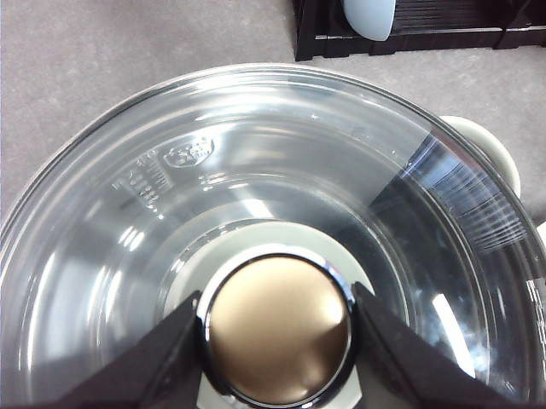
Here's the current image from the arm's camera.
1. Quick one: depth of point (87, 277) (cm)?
~17.1 centimeters
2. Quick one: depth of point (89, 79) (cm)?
~34.0 centimeters
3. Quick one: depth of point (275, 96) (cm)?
~18.8 centimeters
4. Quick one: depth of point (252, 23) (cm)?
~36.7 centimeters
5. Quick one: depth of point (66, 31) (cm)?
~35.2 centimeters
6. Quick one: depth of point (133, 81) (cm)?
~34.3 centimeters
